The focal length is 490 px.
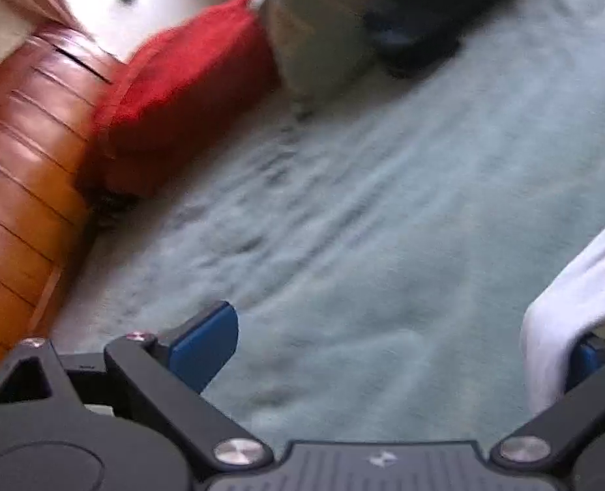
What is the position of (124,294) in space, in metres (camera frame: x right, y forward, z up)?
(-0.284, 0.732, -0.080)

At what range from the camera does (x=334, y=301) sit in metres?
0.337

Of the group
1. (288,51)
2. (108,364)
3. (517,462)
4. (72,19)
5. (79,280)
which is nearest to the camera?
(517,462)

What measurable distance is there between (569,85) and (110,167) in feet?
2.948

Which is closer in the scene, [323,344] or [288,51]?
[323,344]

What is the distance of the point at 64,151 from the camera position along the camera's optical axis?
3.964 ft

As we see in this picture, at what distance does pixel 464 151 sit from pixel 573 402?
28.6 cm

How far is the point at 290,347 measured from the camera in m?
0.341

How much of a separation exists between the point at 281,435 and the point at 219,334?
0.188 m

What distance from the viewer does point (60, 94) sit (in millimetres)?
1274

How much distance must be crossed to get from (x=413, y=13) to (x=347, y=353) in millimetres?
367

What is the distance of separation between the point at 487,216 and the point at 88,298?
0.844m

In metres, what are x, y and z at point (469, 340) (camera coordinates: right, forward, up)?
(0.083, 0.233, -0.050)

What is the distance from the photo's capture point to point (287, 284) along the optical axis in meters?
0.396

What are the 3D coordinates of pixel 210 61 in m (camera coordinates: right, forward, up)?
(-0.169, 0.799, 0.316)

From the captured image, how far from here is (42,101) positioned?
3.995ft

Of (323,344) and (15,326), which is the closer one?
(323,344)

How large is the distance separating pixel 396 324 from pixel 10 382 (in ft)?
0.747

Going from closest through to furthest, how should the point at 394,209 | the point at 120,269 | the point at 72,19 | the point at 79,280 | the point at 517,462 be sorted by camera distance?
the point at 517,462 → the point at 394,209 → the point at 120,269 → the point at 79,280 → the point at 72,19

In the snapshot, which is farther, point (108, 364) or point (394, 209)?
point (394, 209)

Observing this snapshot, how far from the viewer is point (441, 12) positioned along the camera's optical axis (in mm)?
441

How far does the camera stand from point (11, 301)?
37.62 inches

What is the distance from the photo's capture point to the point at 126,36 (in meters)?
1.723
